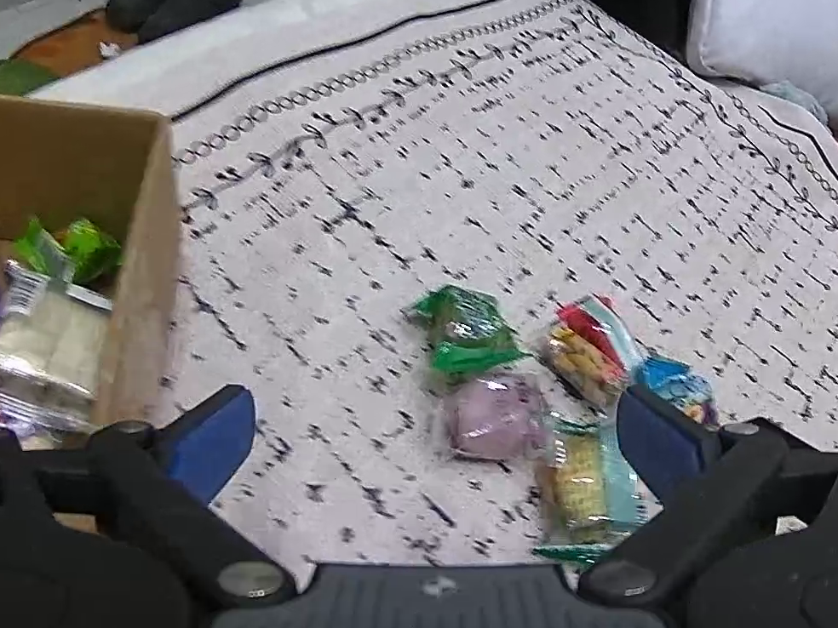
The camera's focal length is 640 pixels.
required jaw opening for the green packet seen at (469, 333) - 35mm
